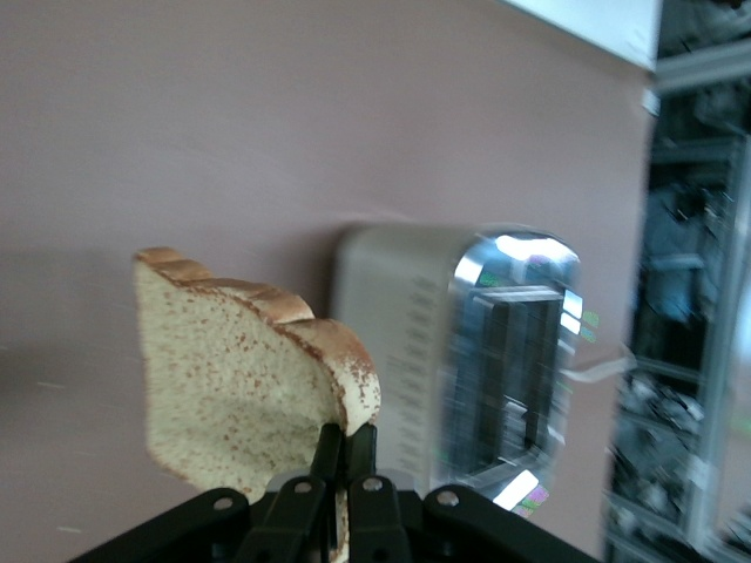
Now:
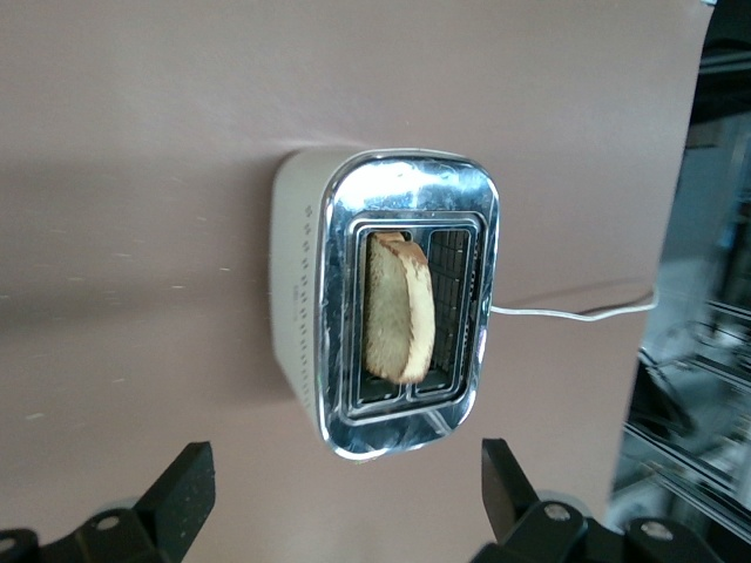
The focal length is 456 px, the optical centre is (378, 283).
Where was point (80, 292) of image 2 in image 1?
[131, 377]
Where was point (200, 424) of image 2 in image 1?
hidden
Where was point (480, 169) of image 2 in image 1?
[563, 243]
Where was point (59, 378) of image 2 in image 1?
[94, 481]
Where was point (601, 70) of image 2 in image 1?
[583, 158]
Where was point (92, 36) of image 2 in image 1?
[175, 106]
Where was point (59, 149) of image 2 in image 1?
[128, 219]
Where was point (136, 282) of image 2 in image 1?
hidden
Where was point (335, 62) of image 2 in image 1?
[388, 142]
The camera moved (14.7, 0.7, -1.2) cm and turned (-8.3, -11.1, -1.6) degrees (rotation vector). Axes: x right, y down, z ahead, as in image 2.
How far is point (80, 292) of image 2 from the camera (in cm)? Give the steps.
Match in image 1: (131, 377)
Lens distortion: small
With the camera's turn undone = (131, 377) rotated by (8.3, 11.1, 1.6) degrees = (237, 300)
Parallax in x = 237 - 80 = 157 px
Pixels from centre = 237 - 378 = -141 px
Depth = (focal length * move right - pixels from centre * move ahead) / parallax = (456 * 14.7 - (-141) * (-1.2)) / 157 = (6703.2 - 169.2) / 157 = 6534 / 157 = 41.6 cm
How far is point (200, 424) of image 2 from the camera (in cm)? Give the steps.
Match in image 1: hidden, so can't triangulate
Depth ≈ 49.3 cm
